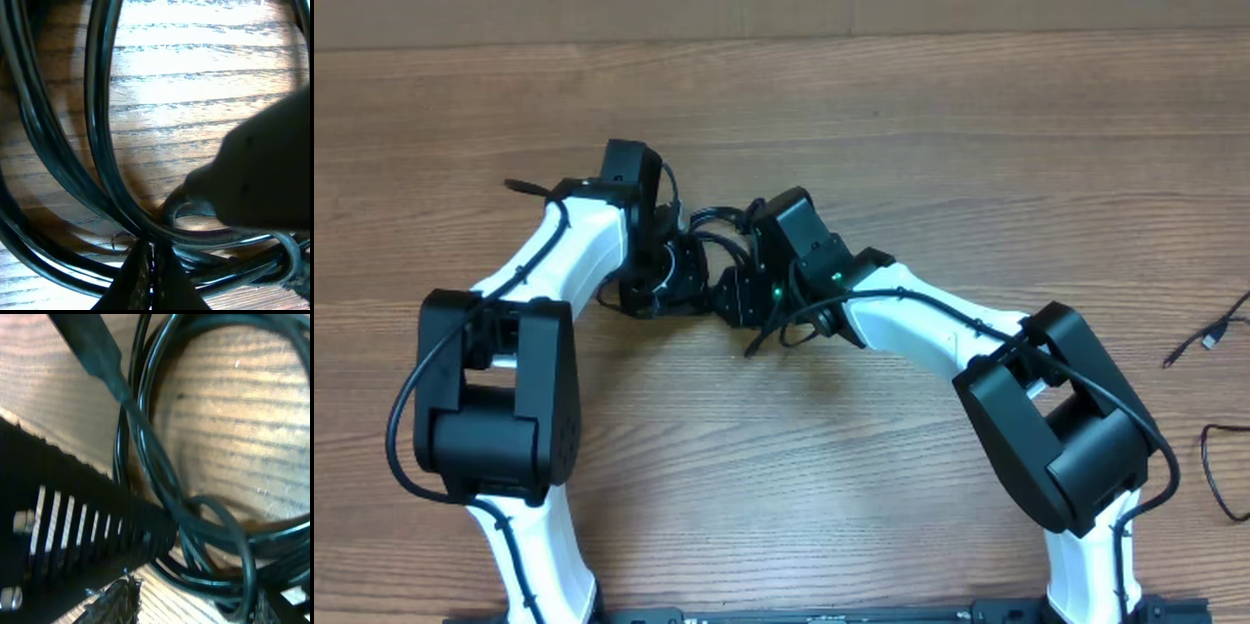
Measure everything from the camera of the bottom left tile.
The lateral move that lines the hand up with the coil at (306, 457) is 1.5 inches right.
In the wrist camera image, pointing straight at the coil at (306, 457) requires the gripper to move up.
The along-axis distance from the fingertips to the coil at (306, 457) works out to 1.2 inches.
